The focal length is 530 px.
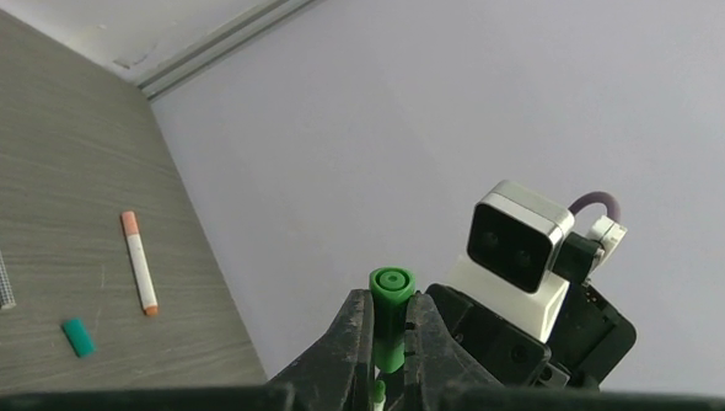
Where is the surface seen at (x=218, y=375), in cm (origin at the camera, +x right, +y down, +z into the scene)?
(-16.2, 19.2, 59.6)

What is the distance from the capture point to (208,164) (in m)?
0.799

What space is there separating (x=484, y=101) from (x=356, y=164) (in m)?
0.194

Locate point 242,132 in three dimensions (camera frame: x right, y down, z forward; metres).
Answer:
(-0.173, -0.105, 0.797)

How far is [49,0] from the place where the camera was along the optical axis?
643 mm

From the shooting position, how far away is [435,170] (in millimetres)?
723

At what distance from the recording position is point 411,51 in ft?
2.498

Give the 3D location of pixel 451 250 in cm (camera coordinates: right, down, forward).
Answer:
(11.9, 6.0, 69.9)

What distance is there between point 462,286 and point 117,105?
60.7 centimetres

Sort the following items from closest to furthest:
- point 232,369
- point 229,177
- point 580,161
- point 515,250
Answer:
point 515,250
point 232,369
point 580,161
point 229,177

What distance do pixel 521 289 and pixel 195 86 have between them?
2.287 ft

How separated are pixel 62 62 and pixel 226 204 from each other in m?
0.262

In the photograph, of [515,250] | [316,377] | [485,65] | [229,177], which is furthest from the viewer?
[229,177]

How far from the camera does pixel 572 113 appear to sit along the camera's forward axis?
694mm

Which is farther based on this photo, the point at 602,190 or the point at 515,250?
the point at 602,190

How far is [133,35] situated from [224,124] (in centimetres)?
16.2

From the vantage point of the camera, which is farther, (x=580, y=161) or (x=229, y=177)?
(x=229, y=177)

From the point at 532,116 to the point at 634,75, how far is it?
14.0cm

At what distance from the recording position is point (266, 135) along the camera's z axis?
2.585 ft

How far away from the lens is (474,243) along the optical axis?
257mm

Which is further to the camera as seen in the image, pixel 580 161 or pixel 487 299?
pixel 580 161

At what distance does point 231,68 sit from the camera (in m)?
0.820

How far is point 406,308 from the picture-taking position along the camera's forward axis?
0.130 meters
